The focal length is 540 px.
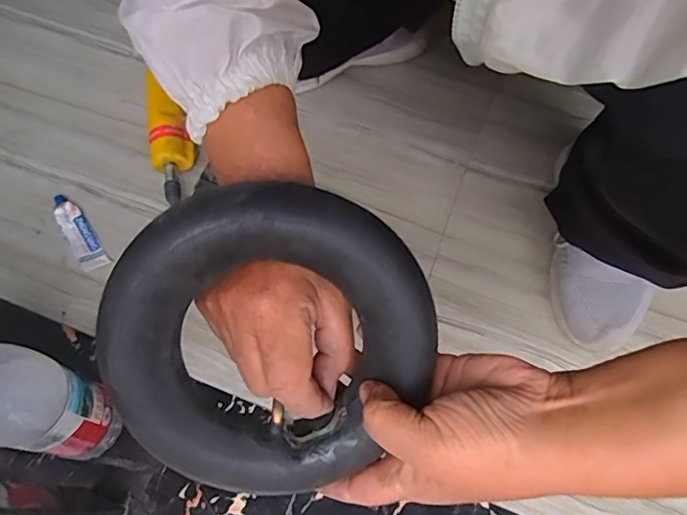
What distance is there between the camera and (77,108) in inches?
25.75

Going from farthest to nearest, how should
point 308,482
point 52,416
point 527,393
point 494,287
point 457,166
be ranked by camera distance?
point 457,166 → point 494,287 → point 52,416 → point 308,482 → point 527,393

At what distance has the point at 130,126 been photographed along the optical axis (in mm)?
629

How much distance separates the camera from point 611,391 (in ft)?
0.809

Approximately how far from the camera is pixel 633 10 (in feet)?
0.652

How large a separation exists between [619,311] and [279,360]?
39.4 cm

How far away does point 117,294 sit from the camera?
0.849 ft

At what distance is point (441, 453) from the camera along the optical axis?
0.239m

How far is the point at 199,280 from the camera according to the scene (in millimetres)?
262

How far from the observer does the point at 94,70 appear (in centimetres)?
68.6

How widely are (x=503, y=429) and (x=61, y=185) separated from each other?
21.37 inches

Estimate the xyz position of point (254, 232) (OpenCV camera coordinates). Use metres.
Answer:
(-0.042, -0.012, 0.250)

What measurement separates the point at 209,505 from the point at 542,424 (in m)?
0.336

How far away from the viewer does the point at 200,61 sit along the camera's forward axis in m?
0.303

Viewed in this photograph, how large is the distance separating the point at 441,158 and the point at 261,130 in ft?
1.190

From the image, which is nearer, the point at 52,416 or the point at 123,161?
the point at 52,416

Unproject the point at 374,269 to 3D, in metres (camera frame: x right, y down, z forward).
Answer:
(0.015, 0.006, 0.258)

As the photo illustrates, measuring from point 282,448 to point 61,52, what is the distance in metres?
0.649

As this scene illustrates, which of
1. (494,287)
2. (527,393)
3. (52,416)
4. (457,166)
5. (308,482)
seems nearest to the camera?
(527,393)

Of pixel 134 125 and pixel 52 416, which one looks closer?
pixel 52 416

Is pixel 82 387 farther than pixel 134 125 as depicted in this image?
No

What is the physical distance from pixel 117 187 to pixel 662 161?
52.7 centimetres

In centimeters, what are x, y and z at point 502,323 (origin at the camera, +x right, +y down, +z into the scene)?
(16.2, 6.7, 55.0)
